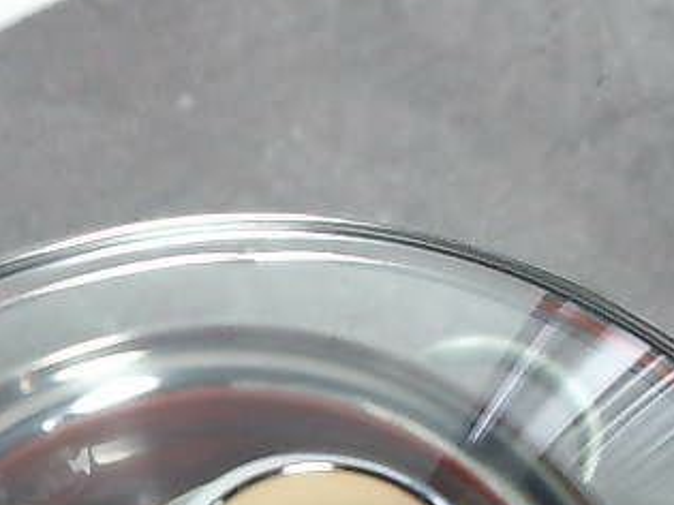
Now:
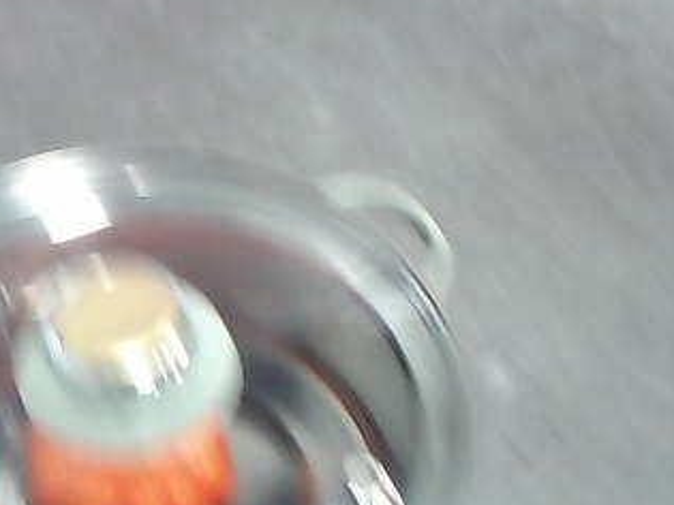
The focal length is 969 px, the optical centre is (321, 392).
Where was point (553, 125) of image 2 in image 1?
[649, 221]
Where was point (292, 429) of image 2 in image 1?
out of view
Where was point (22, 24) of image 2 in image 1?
[31, 125]
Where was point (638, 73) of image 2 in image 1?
out of view
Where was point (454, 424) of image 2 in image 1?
out of view
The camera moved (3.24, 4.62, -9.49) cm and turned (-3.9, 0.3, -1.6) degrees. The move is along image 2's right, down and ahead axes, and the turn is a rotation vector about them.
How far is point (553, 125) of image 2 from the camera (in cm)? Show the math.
In image 1: (649, 221)
Lens distortion: small
Without the rotation = (649, 221) rotated by (3.9, -0.3, 1.6) degrees = (654, 162)
Parallax in x = 654 - 553 = 101 px
Pixels from centre = 654 - 321 = 333 px
Depth = (focal length * move right - pixels from centre * move ahead) / parallax = (969 * 3.24 - 333 * (-9.49)) / 101 = (3139.56 - (-3160.17)) / 101 = 6299.73 / 101 = 62.4 cm
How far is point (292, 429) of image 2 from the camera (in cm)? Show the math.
In image 1: out of view, so can't triangulate
Depth ~ 47.3 cm
